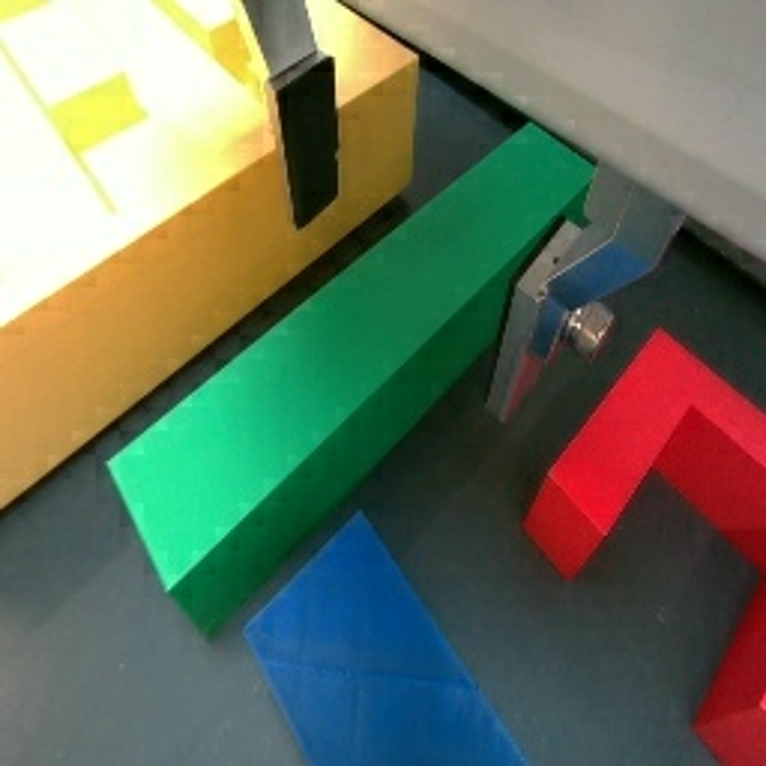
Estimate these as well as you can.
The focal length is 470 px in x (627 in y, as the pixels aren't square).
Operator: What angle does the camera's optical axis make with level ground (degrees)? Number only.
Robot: 54
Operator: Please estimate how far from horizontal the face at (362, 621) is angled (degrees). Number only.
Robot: 1
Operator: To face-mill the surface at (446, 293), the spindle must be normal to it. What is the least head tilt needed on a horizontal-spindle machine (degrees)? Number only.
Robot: 90
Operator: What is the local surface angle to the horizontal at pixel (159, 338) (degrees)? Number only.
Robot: 90
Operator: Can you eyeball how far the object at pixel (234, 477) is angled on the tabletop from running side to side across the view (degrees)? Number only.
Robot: 43
